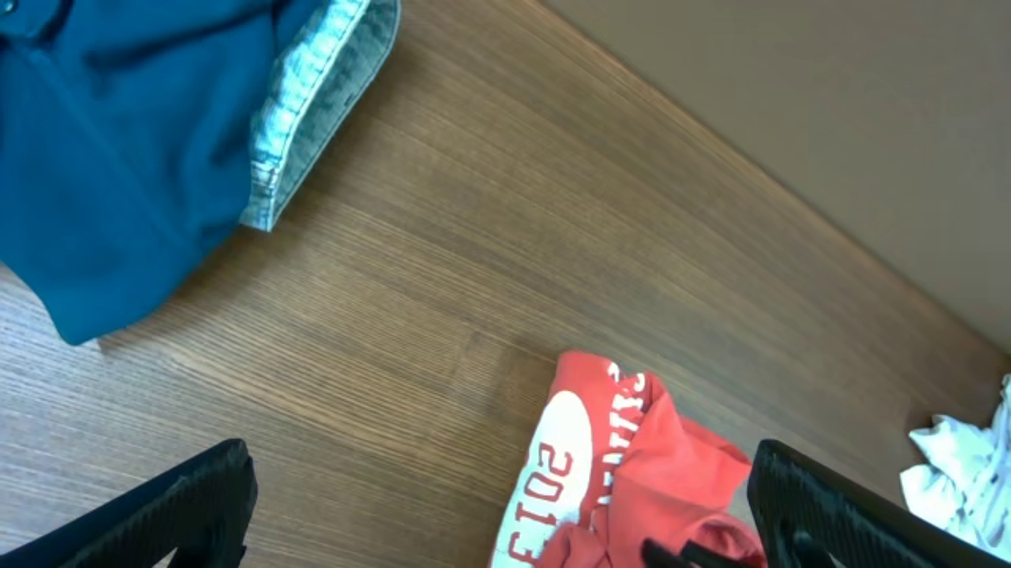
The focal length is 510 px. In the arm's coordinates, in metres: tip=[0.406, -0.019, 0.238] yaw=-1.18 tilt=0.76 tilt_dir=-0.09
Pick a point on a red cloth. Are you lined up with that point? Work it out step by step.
Red cloth: at (634, 475)
Spot straight below the gripper: (341, 410)
Error right in the image ~ 0.170 m
Error up in the image ~ -0.039 m
Image right, in the arm's axes = (cos(yaw), sin(yaw)) = (cos(-1.18), sin(-1.18)) = (0.381, -0.925)
Image up, in the arm's axes = (-sin(yaw), cos(yaw)) = (0.925, 0.381)
Move = error right * image right + error up * image up = 0.170 * (0.381, -0.925) + (-0.039) * (0.925, 0.381) = (0.029, -0.172) m
Target = tip + move = (0.406, -0.019) + (0.029, -0.172) = (0.435, -0.191) m
Length of the move = sqrt(0.029**2 + (-0.172)**2) = 0.174 m
Lined up (within 0.02 m)? 0.174 >= 0.02, so no
